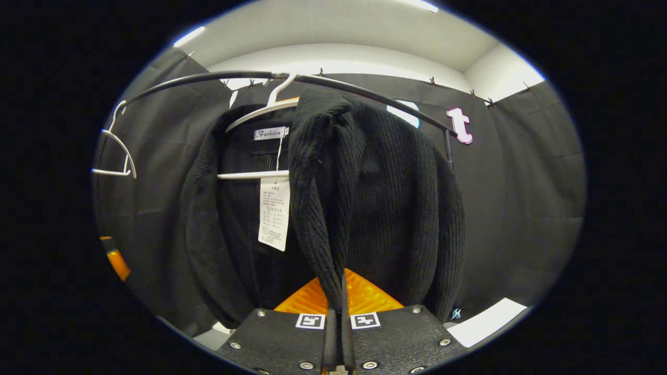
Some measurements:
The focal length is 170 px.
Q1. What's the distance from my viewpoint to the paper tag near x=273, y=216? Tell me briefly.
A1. 194 millimetres, roughly.

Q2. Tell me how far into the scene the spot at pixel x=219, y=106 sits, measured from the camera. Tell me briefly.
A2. Roughly 847 millimetres.

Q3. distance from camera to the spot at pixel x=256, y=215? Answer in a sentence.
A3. The spot at pixel x=256, y=215 sits about 207 millimetres away.

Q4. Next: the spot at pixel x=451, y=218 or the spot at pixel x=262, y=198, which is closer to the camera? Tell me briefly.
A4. The spot at pixel x=451, y=218.

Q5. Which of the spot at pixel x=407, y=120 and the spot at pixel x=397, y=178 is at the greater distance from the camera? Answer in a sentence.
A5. The spot at pixel x=407, y=120 is deeper.

